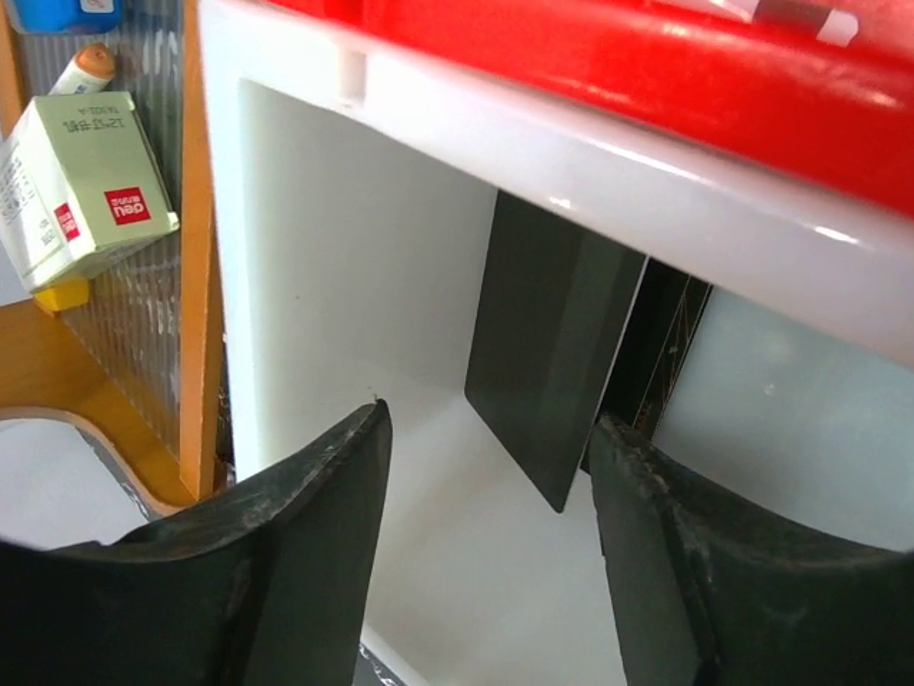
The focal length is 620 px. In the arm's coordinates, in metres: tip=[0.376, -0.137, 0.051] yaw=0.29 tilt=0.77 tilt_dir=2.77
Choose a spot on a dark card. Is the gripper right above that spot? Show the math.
Dark card: pixel (551, 358)
Spot straight below the gripper: (538, 387)
Gap right in the image ≈ 0.004 m
Gap up in the image ≈ 0.010 m
Image right, in the arm's axes = (cos(yaw), sin(yaw)) = (cos(0.29), sin(0.29)) = (0.958, 0.286)
Image up, in the arm's axes = (-sin(yaw), cos(yaw)) = (-0.286, 0.958)
Move = gap right · image right + gap up · image up = 0.004 · (0.958, 0.286) + 0.010 · (-0.286, 0.958) = (0.001, 0.011) m
Goal = tip + move = (0.376, -0.137) + (0.001, 0.011) = (0.377, -0.126) m
Length of the move = √(0.001² + 0.011²) = 0.011 m
Lined up (within 0.02 m)? 0.011 < 0.02, so yes
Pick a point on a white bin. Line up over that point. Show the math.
White bin: pixel (330, 286)
Spot straight below the gripper: (538, 387)
Gap right in the image ≈ -0.019 m
Gap up in the image ≈ 0.038 m
Image right, in the arm's axes = (cos(yaw), sin(yaw)) = (cos(0.29), sin(0.29)) = (0.958, 0.286)
Image up, in the arm's axes = (-sin(yaw), cos(yaw)) = (-0.286, 0.958)
Move = gap right · image right + gap up · image up = -0.019 · (0.958, 0.286) + 0.038 · (-0.286, 0.958) = (-0.029, 0.031) m
Goal = tip + move = (0.376, -0.137) + (-0.029, 0.031) = (0.347, -0.106) m
Length of the move = √((-0.029)² + 0.031²) = 0.042 m
Lined up already (within 0.02 m)? 0.042 ≥ 0.02, so no
